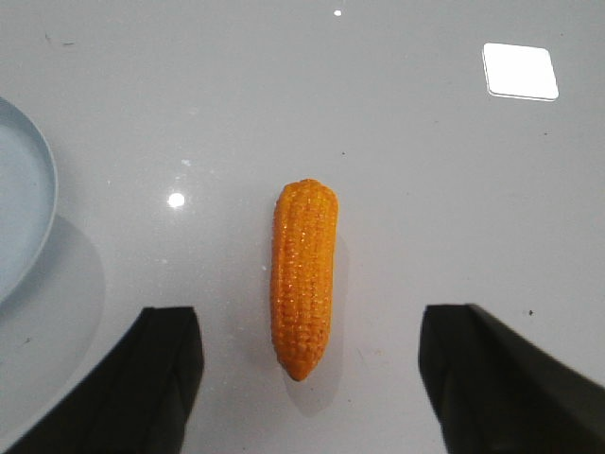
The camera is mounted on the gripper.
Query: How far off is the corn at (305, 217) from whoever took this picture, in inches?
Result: It's roughly 12.4 in from the lens.
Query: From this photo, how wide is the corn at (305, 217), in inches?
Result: 1.6 in wide.
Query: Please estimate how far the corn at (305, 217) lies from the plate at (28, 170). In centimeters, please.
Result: Looks like 22.5 cm.
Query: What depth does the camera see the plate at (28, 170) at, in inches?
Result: That's 14.5 in.
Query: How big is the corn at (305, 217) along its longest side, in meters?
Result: That's around 0.135 m.
